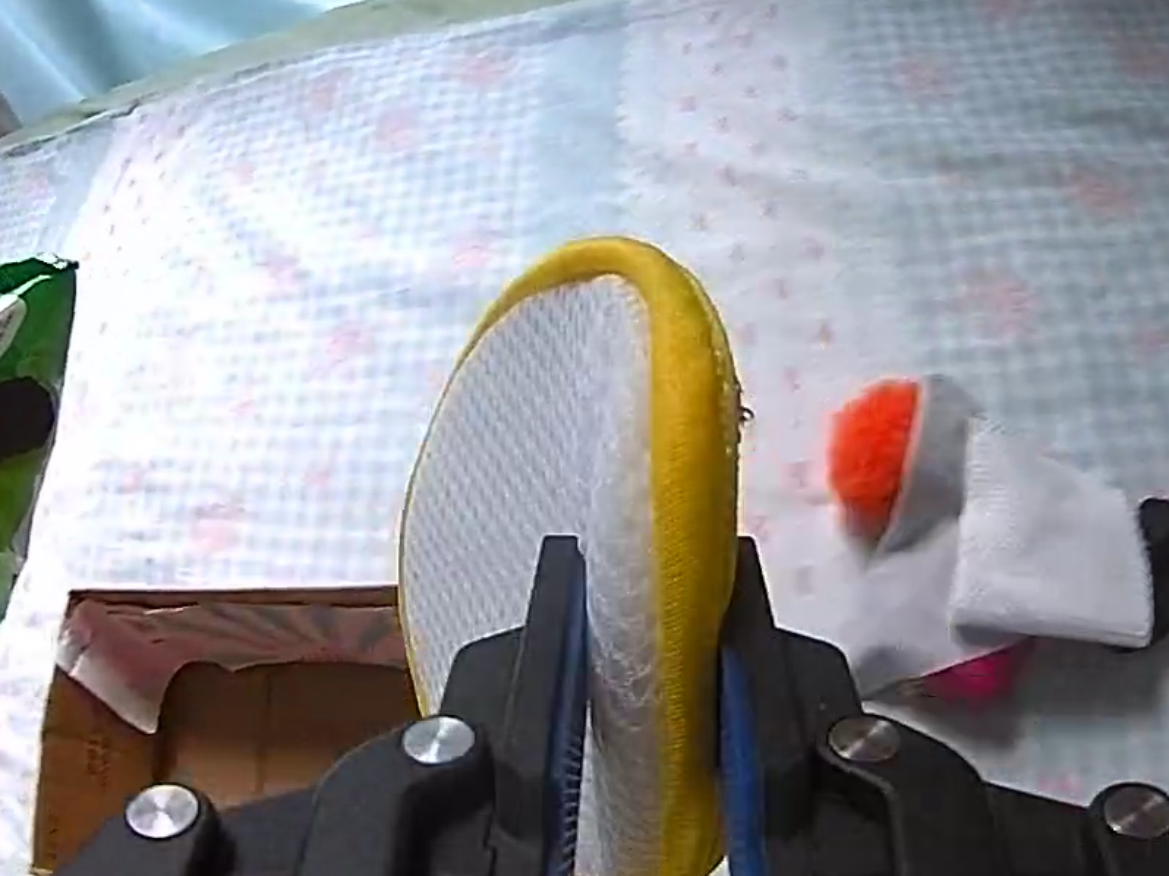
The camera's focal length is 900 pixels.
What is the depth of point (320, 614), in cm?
41.8
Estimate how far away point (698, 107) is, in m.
0.657
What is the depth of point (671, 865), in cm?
9.5
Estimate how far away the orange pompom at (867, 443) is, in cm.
45.0
